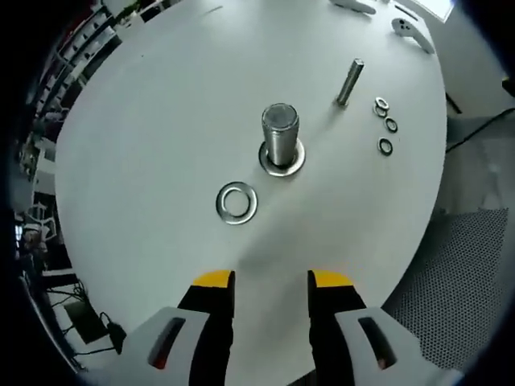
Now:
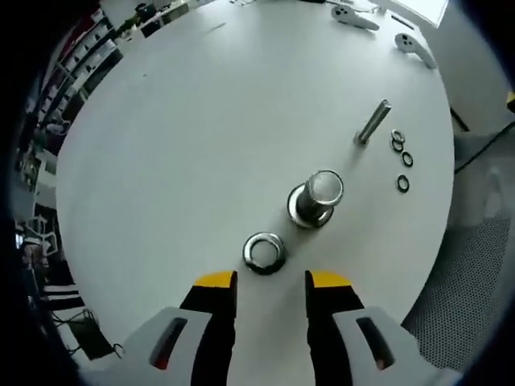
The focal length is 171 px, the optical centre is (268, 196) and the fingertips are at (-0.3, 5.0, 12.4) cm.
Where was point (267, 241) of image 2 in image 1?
[241, 192]
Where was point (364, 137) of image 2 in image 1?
[343, 99]
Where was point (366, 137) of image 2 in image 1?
[344, 99]
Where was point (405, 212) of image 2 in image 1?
[388, 176]
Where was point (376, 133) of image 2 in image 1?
[357, 99]
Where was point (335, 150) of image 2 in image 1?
[315, 114]
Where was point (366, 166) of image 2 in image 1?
[345, 127]
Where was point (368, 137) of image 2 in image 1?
[346, 99]
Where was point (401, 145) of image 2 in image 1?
[385, 111]
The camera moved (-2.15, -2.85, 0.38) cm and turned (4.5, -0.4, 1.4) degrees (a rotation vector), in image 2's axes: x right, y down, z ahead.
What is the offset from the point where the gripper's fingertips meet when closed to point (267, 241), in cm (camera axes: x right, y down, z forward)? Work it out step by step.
In image 1: (241, 192)
Lens distortion: small
With the camera's turn undone = (241, 192) rotated by (-4.5, 0.4, -1.4) degrees = (242, 206)
Disparity in y = 206 - 241 = -35 px
Pixels from centre = 206 - 196 = 10 px
Depth = (focal length * move down - pixels from centre * move ahead) / disparity = (171 * (-2.85) - 10 * 0.38) / (-35) = (-487.35 - 3.8) / (-35) = -491.15 / (-35) = 14.0 cm
Right of the camera = (x - centre x) * depth / focal length = (267 - 268) * 14.0 / 171 = -0.1 cm
Down from the camera = (y - centre y) * depth / focal length = (241 - 196) * 14.0 / 171 = 3.7 cm
From the fingertips = (right, down, depth) - fingertips = (-0.1, 3.7, 14.0) - (-0.3, 5.0, 12.4) = (0.2, -1.3, 1.6) cm
Is that point where the fingertips would close? no
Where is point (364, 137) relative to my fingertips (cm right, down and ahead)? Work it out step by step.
In image 1: (343, 99)
Lens distortion: too large to triangulate
Depth: about 13.9 cm
Right of the camera: about 9.3 cm
Down from the camera: about -5.7 cm
From the fingertips = (right, down, depth) - fingertips = (9.3, -5.7, 13.9) - (-0.3, 5.0, 12.4) = (9.6, -10.7, 1.5) cm
Is that point where the fingertips would close? no
